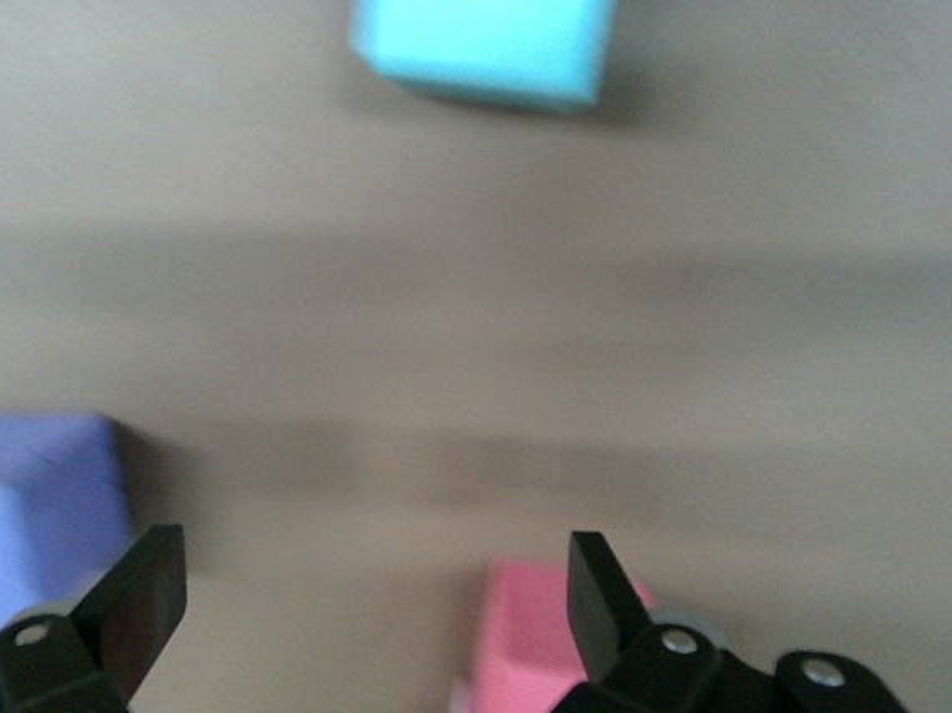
Break down the path from the hand to the pink-red block located at x=550, y=633 into its three gripper-frame parts.
a. 6cm to the left; 5cm up; 6cm forward
b. 6cm to the right; 5cm up; 6cm forward
c. 6cm to the right; 5cm down; 6cm forward
d. 6cm to the left; 5cm down; 6cm forward
=> c.
